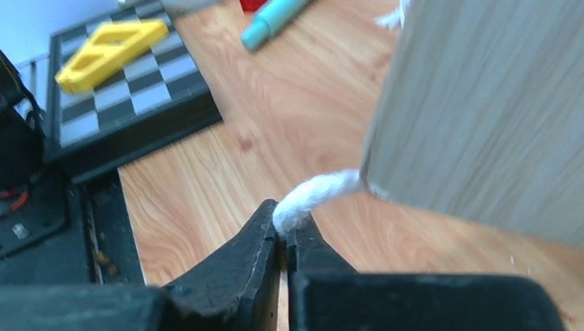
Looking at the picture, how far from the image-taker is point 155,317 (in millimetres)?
36

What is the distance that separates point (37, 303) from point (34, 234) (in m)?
0.378

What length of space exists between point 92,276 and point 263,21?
333mm

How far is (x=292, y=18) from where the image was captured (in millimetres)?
544

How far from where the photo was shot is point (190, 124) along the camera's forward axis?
0.412 metres

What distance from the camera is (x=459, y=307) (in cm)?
3.3

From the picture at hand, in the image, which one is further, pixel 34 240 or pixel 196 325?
pixel 34 240

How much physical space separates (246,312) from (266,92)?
0.393m

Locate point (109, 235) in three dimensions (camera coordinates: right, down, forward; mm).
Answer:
(-158, 61, 373)

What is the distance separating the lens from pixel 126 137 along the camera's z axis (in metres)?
0.393

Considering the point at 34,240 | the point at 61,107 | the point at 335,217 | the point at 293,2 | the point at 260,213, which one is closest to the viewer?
the point at 260,213

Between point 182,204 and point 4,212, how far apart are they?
170mm

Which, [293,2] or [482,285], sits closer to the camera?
[482,285]

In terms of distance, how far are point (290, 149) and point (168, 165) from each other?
0.378ft

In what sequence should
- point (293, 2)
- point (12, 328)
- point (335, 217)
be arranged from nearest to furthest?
point (12, 328)
point (335, 217)
point (293, 2)

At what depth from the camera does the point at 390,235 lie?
0.930 ft

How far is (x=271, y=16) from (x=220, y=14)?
0.134 meters

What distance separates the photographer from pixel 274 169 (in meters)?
0.355

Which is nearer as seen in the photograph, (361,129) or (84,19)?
(361,129)

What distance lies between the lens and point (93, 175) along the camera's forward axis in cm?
39.2

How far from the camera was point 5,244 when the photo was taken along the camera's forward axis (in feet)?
1.166

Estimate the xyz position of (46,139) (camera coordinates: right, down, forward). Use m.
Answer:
(-0.229, -0.025, 0.399)

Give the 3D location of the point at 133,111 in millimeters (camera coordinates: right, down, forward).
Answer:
(-148, -50, 399)
